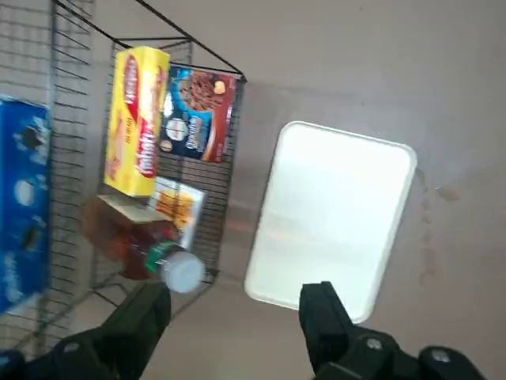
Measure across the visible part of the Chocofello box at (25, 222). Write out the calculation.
Real size: about 17.8 cm
Opposite edges: (25, 102), (25, 301)
Size in the image = 301 - 102 = 199 px
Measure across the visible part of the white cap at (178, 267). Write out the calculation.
Real size: about 4.3 cm
Opposite edges: (168, 257), (196, 286)
Size in the image = sqrt((196 - 168)^2 + (286 - 257)^2) = 40 px
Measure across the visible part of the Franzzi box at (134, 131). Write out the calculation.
Real size: about 19.5 cm
Opposite edges: (127, 194), (144, 46)
Size in the image = sqrt((144 - 127)^2 + (194 - 46)^2) = 149 px
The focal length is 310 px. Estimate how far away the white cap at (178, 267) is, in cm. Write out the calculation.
Distance = focal length * real size / size in the image = 310 * 4.3 / 40 = 33.3 cm
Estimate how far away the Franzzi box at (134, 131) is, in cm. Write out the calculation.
Distance = focal length * real size / size in the image = 310 * 19.5 / 149 = 40.6 cm
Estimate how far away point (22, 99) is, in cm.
63.9
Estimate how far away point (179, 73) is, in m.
0.545
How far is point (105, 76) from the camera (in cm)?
61.8
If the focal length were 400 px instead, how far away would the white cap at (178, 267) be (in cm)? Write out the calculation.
Distance = focal length * real size / size in the image = 400 * 4.3 / 40 = 43.0 cm
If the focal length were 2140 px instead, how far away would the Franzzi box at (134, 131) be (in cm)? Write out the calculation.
Distance = focal length * real size / size in the image = 2140 * 19.5 / 149 = 280.1 cm
